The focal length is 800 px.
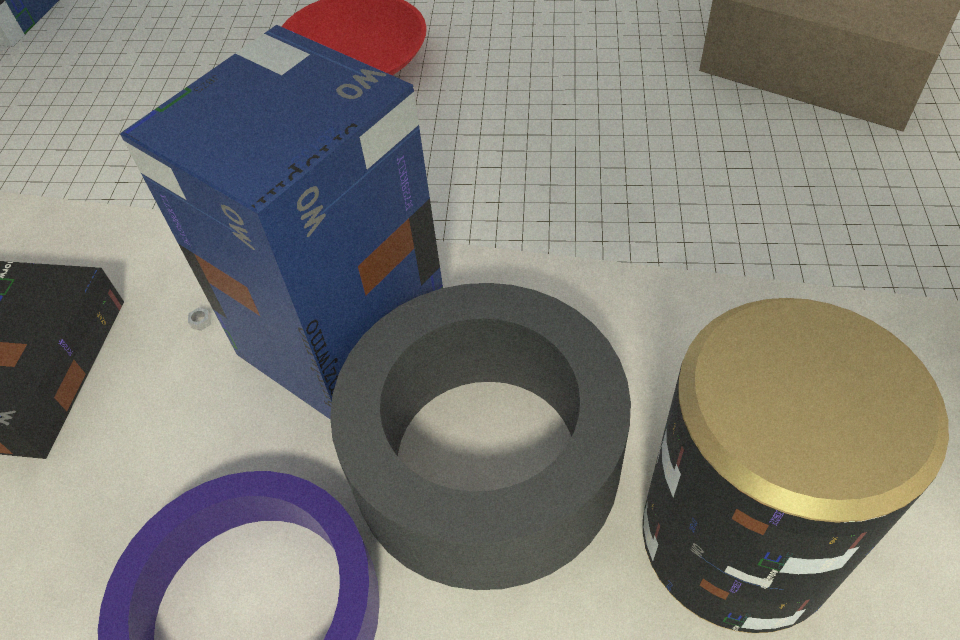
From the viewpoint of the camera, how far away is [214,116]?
27.7cm

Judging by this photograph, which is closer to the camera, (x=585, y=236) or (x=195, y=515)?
(x=195, y=515)

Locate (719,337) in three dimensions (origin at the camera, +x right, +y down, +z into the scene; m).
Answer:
(0.072, 0.005, 0.241)

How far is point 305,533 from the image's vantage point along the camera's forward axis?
32.8cm

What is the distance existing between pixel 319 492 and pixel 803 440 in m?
0.180

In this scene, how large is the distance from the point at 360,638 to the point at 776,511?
15.2 cm

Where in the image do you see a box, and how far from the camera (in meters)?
(294, 202), 0.260 meters

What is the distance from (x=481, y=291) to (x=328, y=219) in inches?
3.22

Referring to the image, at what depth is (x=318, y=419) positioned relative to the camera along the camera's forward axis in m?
0.360

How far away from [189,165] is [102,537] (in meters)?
0.168

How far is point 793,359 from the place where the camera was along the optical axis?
23.5 cm

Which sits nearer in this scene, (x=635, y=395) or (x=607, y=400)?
(x=607, y=400)

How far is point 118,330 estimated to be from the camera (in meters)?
0.397

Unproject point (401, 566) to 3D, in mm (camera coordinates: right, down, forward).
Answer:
(-31, 97, 317)

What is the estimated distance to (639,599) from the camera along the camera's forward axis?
30.4cm

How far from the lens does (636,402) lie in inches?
14.00

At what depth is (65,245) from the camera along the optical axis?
0.434 metres

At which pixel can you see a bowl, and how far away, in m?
[364,30], 0.532 m

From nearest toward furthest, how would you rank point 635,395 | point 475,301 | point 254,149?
1. point 254,149
2. point 475,301
3. point 635,395
